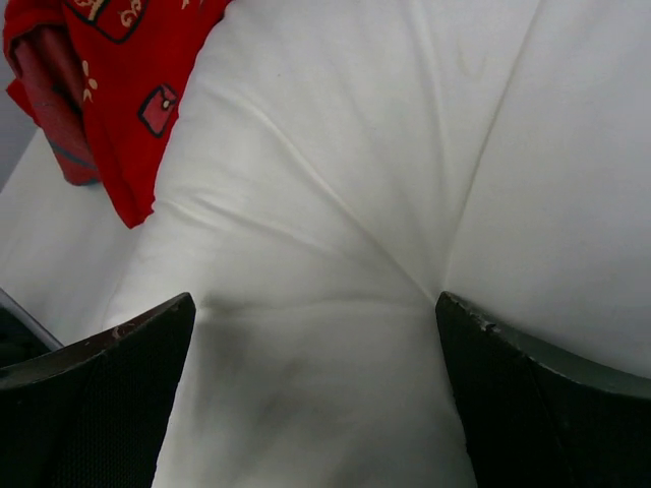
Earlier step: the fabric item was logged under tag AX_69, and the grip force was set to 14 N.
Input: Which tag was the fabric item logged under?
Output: The fabric item was logged under tag AX_69.
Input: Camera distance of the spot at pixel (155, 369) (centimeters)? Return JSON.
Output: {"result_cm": 11.4}
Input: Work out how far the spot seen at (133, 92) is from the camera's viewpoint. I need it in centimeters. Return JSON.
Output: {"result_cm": 37.9}
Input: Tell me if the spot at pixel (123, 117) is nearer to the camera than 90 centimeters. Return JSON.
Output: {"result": true}
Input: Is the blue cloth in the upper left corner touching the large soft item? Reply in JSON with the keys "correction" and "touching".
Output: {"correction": "The cloth in the upper left corner is red, not blue.", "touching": true}
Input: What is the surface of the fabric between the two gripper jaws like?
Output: plain, with creases and folds
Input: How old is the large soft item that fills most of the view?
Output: I can't tell its age from the photo.
